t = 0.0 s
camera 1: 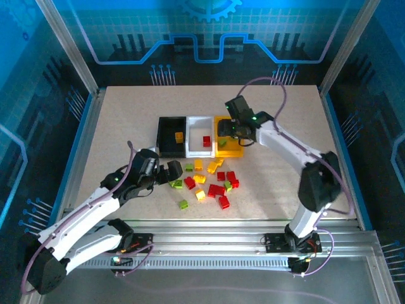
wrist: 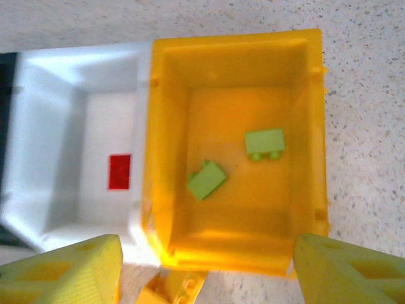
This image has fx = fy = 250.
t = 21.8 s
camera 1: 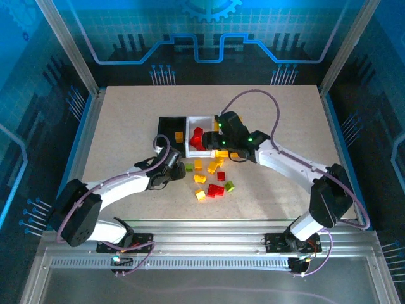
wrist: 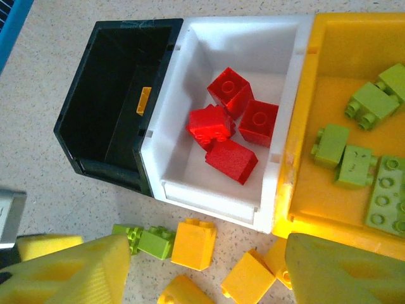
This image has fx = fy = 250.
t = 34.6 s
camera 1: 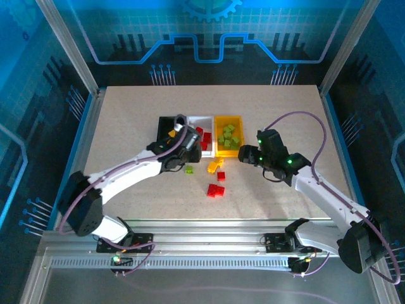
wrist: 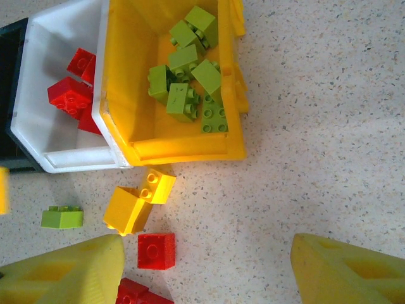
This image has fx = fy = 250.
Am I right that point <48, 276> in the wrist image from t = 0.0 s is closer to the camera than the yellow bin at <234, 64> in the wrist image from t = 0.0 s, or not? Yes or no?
Yes
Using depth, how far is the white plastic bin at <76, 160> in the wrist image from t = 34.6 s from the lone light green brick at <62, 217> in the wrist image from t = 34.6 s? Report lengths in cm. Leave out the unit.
6.7
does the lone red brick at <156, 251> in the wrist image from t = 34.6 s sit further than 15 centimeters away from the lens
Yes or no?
Yes
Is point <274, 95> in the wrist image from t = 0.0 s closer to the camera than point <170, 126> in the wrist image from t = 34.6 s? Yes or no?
Yes
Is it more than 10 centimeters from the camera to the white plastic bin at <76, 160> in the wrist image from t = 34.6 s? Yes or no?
Yes
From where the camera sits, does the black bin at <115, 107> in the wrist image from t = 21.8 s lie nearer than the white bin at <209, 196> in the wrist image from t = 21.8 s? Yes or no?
No
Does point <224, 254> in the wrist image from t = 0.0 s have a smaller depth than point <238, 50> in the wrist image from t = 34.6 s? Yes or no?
Yes
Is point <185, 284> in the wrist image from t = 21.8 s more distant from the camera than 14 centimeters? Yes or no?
Yes
